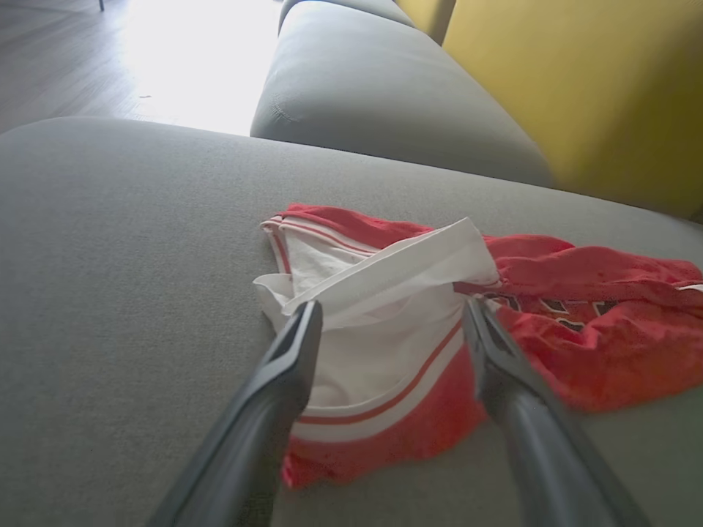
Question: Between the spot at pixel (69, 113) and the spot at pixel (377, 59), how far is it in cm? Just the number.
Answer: 90.8

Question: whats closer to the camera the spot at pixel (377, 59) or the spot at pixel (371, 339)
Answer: spot at pixel (371, 339)

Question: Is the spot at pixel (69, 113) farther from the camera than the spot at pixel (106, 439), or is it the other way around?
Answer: spot at pixel (69, 113)

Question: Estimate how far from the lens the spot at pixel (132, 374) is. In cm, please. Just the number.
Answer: 19.6

